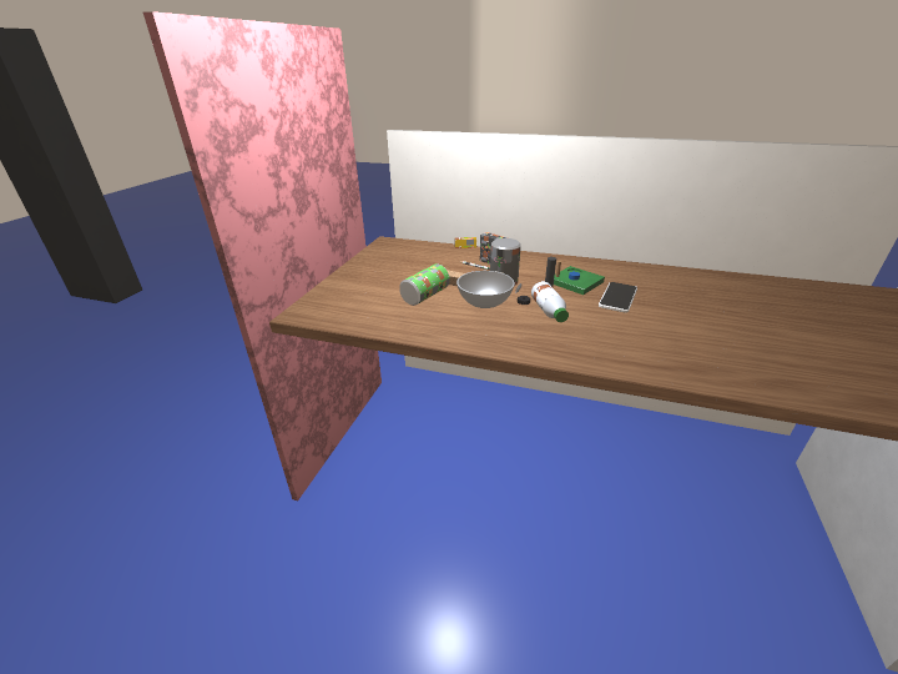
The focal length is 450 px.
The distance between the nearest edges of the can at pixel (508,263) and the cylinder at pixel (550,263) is 7.1cm.
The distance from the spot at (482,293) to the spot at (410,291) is 18.2cm.
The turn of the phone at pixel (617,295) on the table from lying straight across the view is 62 degrees.
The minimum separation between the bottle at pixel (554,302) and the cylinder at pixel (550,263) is 3.4cm.
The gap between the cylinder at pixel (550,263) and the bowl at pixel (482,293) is 9.5cm.
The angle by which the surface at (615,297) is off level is 0 degrees.
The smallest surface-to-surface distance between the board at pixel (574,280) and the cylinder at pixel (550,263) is 3.1cm.
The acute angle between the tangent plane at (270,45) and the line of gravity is 0 degrees.
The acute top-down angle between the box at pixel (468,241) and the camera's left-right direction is 4 degrees.
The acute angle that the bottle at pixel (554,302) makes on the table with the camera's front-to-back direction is 11 degrees.
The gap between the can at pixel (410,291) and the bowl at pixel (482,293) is 4.0cm.
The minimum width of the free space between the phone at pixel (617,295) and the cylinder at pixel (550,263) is 11.8cm.
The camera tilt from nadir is 58 degrees.
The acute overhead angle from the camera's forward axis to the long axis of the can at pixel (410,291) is 38 degrees.
